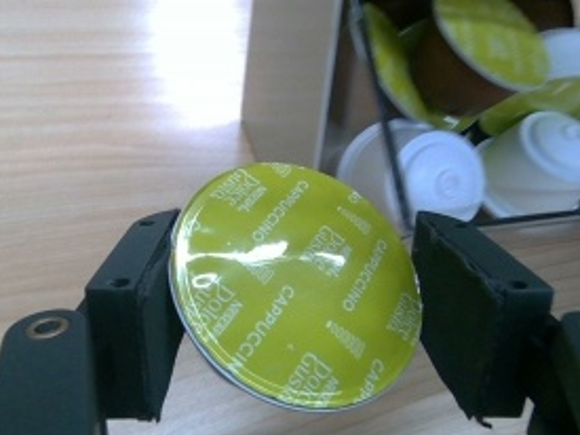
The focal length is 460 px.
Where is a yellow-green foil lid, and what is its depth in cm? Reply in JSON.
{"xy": [296, 288], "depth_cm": 7.9}
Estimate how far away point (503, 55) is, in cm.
16.4
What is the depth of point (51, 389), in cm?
5.7
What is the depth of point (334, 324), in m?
0.08
